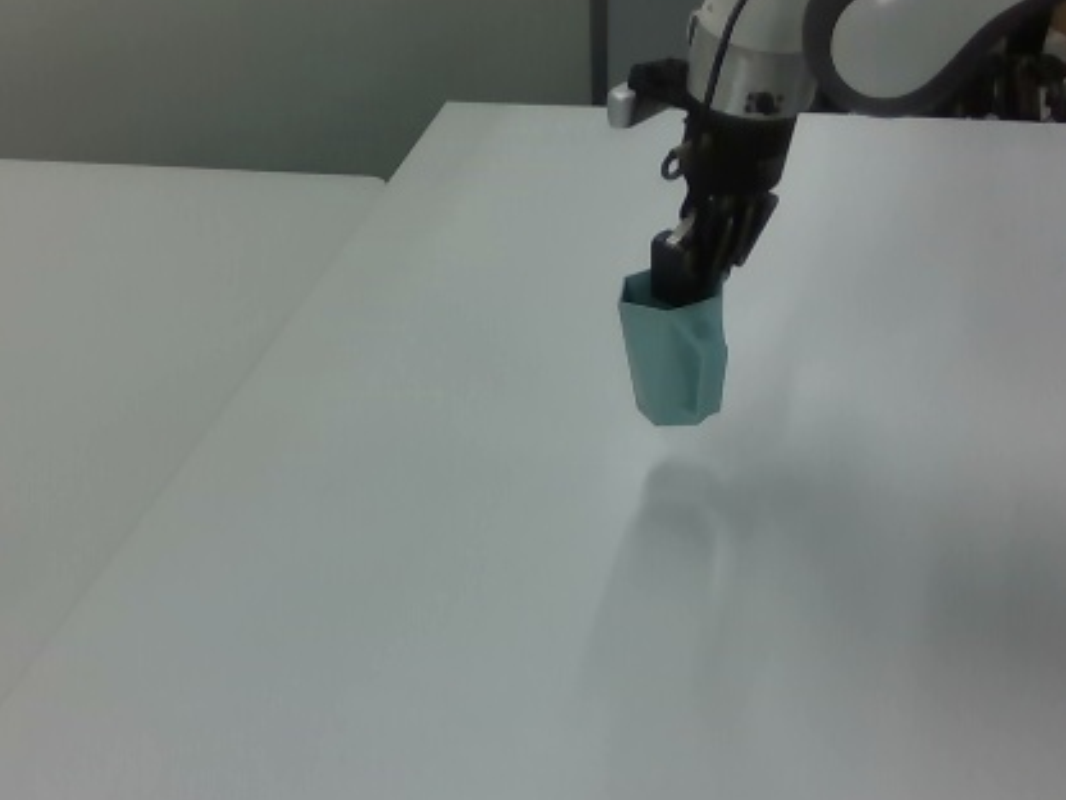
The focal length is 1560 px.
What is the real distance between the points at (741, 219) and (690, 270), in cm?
5.7
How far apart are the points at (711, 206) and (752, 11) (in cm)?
14.4
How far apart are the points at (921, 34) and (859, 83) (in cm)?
4.3
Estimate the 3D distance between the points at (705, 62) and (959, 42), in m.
0.194
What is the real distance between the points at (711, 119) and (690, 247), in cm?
8.9
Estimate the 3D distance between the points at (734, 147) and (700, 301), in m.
0.140
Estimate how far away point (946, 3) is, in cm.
89.1
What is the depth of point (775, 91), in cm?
104.4
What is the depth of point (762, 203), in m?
1.177
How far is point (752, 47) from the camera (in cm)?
102.8
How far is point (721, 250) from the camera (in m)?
1.147
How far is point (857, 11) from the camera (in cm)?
90.9
